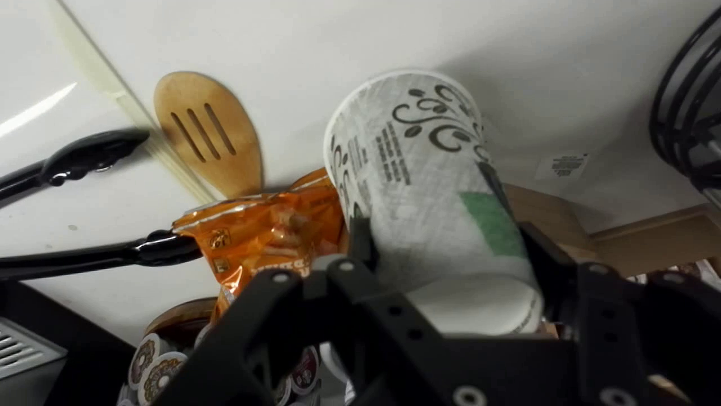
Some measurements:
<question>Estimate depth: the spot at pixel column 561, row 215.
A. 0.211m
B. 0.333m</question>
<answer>B</answer>
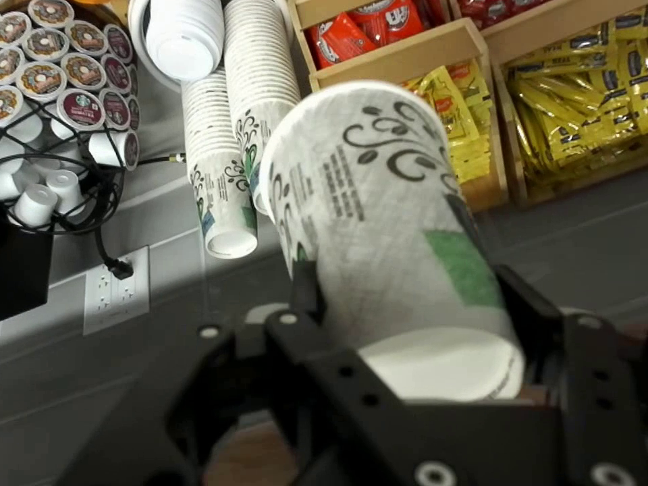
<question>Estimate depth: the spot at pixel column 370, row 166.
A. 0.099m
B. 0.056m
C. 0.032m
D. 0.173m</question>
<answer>D</answer>
